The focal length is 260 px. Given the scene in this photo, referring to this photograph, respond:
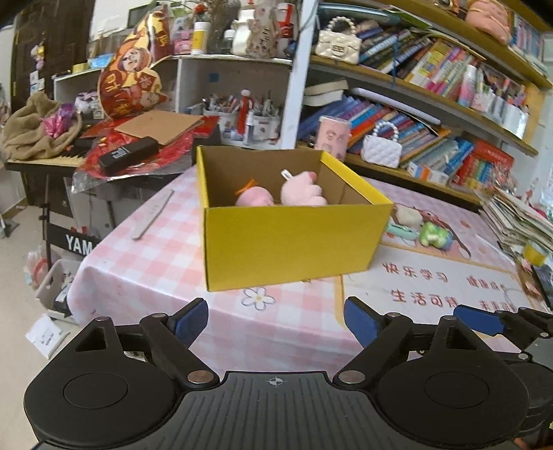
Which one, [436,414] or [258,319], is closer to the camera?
[436,414]

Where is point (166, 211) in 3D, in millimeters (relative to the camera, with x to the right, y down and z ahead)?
(-203, -51, 438)

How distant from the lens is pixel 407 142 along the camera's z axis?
740 mm

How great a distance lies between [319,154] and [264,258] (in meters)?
0.271

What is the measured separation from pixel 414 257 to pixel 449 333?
0.408 metres

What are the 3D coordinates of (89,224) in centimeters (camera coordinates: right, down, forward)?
(-99.2, -7.7, 109.7)

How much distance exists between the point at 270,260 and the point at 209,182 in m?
0.213

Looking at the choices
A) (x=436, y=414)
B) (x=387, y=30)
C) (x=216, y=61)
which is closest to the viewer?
(x=436, y=414)

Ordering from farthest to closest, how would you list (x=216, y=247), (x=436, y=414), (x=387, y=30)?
(x=387, y=30)
(x=216, y=247)
(x=436, y=414)

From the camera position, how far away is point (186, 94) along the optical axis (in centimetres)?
79.6

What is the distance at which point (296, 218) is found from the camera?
0.277 metres

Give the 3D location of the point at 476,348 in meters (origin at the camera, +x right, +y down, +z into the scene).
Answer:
(0.069, 0.038, 0.064)

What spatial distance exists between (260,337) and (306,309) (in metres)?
0.066

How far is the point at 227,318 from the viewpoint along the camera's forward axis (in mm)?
289

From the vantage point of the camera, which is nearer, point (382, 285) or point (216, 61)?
point (382, 285)

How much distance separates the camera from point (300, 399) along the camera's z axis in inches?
2.05

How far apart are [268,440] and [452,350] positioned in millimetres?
62

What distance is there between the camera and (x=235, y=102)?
86.4 cm

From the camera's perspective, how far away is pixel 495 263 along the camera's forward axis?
47.0cm

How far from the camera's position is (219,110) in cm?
86.2

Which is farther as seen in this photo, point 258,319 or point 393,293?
point 393,293

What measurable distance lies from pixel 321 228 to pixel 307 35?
607 millimetres

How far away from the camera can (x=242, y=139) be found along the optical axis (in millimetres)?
835
